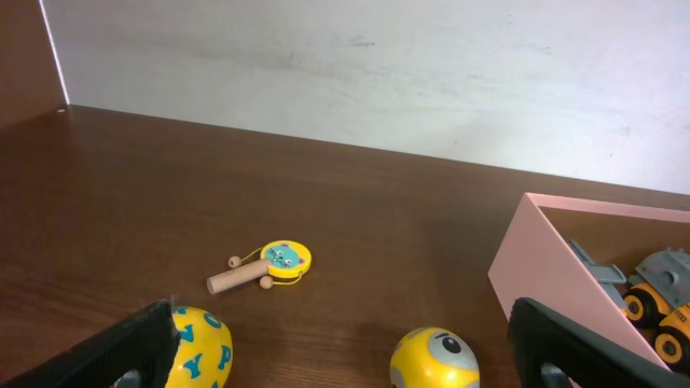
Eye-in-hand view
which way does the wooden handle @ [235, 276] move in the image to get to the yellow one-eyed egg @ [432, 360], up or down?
down

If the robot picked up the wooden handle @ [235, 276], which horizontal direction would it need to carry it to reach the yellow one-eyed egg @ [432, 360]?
right

